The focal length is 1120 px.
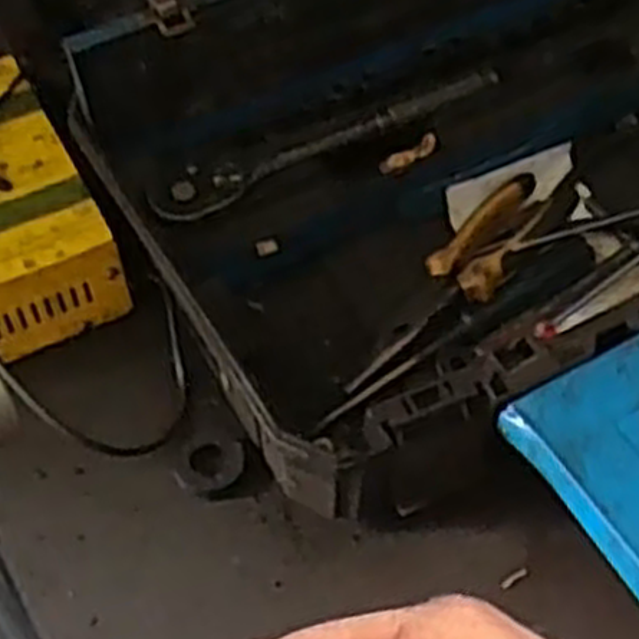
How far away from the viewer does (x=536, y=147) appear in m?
0.769

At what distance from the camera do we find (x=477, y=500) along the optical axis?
61.5cm

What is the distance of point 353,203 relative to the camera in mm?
731

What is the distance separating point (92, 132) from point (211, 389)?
0.170 meters

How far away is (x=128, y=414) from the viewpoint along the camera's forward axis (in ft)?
2.178

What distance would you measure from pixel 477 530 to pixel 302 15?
34.4 centimetres

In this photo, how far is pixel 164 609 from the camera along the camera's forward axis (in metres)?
0.604

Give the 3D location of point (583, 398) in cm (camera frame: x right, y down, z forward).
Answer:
(13.8, 4.1, 57.5)

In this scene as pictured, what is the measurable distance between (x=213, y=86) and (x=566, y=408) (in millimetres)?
307

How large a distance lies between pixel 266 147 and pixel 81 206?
12.6 cm

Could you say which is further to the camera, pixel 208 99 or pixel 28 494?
pixel 208 99

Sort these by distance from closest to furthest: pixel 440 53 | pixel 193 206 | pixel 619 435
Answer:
1. pixel 619 435
2. pixel 193 206
3. pixel 440 53

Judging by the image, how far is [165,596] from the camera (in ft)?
1.993

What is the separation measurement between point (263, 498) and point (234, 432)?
44 mm

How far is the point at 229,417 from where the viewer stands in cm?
65.6

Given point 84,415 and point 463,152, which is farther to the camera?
point 463,152

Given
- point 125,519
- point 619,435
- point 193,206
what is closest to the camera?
point 619,435

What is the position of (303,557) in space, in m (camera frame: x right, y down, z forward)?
(-0.009, 0.131, 0.613)

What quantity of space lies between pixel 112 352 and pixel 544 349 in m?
0.264

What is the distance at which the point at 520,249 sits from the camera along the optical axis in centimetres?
68.5

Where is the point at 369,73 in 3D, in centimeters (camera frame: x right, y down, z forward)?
(3.4, -16.4, 76.1)

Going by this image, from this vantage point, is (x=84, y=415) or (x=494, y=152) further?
(x=494, y=152)

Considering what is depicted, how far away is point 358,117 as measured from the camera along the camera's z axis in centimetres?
73.0
